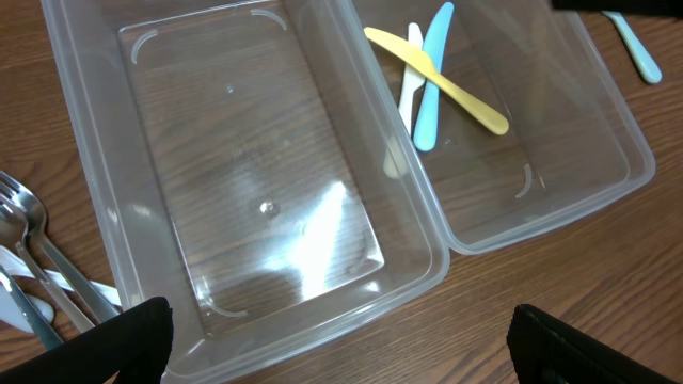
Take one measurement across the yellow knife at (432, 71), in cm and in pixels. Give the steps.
Actual span ~ 16.7 cm
Edges: (375, 29), (508, 129)
Span in the image = sqrt((508 - 375)**2 + (129 - 29)**2) = 166 px
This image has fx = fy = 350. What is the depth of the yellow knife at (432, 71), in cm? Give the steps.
Distance = focal length * actual span / span in the image = 350 * 16.7 / 166 = 35.2 cm
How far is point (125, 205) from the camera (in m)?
0.209
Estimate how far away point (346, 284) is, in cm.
30.0
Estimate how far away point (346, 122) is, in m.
0.319
